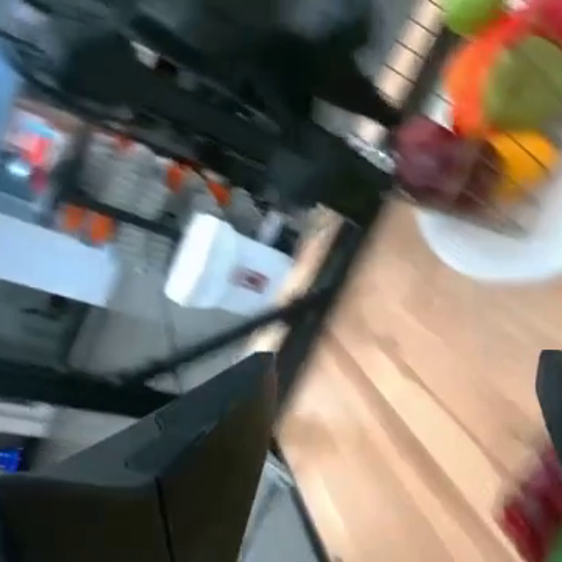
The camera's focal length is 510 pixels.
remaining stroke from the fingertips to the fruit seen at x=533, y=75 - 0.354 m
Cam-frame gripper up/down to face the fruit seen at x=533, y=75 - up
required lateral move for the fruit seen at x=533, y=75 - right
